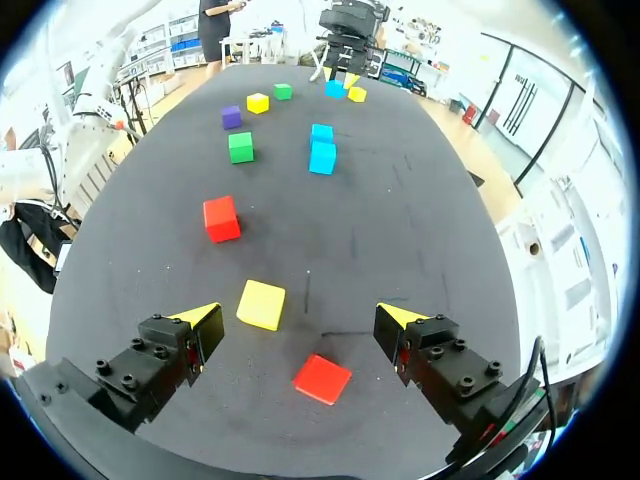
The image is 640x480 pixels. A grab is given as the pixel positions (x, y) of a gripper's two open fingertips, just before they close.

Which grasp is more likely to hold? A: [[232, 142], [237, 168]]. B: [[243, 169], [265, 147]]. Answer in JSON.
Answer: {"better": "A", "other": "slips"}

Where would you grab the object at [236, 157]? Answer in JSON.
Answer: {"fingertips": [[223, 156], [260, 150]]}

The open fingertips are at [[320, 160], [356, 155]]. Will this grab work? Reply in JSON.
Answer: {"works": false, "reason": "finger_hits_object"}

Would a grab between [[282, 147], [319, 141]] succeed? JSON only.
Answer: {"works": false, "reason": "misses"}

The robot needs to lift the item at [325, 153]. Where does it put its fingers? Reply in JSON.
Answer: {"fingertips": [[301, 159], [340, 166]]}

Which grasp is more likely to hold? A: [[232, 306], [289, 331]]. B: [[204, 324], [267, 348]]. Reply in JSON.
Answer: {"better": "A", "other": "misses"}

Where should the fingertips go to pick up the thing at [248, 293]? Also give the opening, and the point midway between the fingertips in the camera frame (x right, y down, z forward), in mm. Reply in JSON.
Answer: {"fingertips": [[233, 301], [295, 318]], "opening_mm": 53, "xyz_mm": [-35, 63, 163]}

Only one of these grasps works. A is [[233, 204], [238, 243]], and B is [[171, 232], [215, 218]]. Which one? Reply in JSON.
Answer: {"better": "A", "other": "finger_hits_object"}

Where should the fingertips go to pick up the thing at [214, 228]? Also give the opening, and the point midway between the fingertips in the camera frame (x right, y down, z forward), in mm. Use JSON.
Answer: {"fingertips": [[200, 230], [248, 219]], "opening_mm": 52, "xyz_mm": [-83, -8, 201]}

